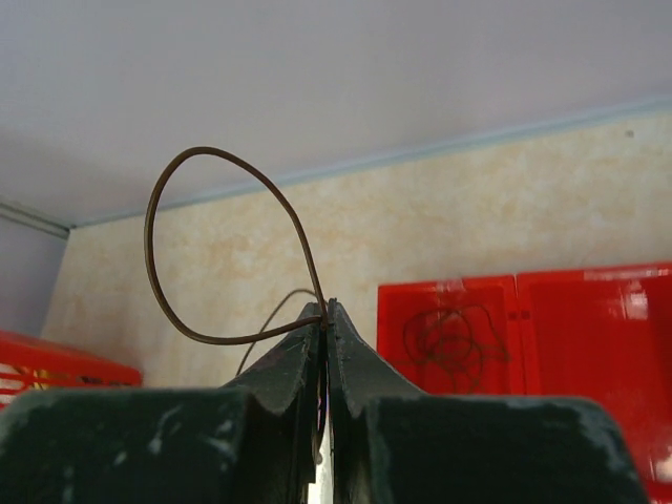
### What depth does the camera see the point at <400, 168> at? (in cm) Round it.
51cm

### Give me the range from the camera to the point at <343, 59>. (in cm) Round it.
39cm

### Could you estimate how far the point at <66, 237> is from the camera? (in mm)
843mm

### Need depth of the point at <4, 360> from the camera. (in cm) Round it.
43cm

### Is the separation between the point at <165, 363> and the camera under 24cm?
no

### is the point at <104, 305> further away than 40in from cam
no

